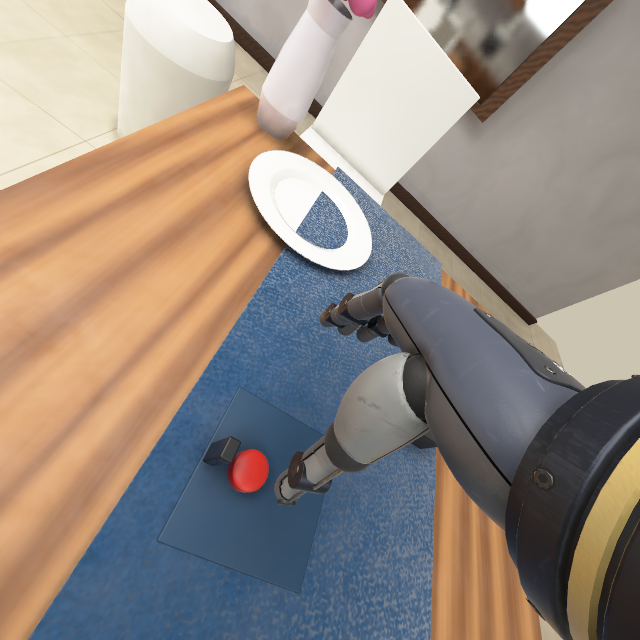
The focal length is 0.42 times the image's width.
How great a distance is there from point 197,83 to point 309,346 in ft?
3.774

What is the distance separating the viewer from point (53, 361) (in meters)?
0.239

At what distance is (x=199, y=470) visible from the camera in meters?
0.258

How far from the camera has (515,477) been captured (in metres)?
0.061

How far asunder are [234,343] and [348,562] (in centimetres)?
26.1

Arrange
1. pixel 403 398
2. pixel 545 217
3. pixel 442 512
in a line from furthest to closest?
pixel 545 217 → pixel 442 512 → pixel 403 398

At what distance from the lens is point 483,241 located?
111.84 inches

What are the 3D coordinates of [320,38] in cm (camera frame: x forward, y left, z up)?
(44.5, -0.1, 43.4)

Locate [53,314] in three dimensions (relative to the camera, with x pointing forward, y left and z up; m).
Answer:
(0.252, 0.233, 0.005)

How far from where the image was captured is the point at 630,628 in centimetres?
4.0

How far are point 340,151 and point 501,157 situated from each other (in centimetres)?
181.2

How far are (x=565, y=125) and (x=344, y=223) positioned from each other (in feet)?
8.455

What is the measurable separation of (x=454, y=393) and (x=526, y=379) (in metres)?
0.017

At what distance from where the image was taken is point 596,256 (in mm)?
2642

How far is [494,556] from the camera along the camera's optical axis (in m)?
0.430

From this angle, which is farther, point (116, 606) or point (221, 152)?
point (221, 152)

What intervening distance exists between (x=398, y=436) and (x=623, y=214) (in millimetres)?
3449

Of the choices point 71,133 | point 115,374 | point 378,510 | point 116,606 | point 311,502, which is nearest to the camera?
point 116,606

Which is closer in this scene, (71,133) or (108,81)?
(71,133)

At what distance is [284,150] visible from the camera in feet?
1.870

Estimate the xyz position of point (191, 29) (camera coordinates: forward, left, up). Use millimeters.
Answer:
(913, 407, 919)

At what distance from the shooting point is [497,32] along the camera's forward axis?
1778 mm

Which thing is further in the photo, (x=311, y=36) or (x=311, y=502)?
(x=311, y=36)
